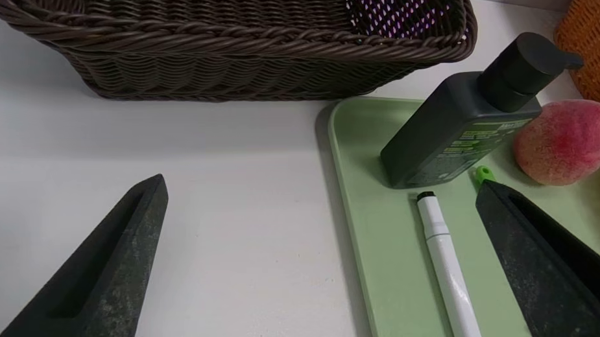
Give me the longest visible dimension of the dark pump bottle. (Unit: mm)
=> 137
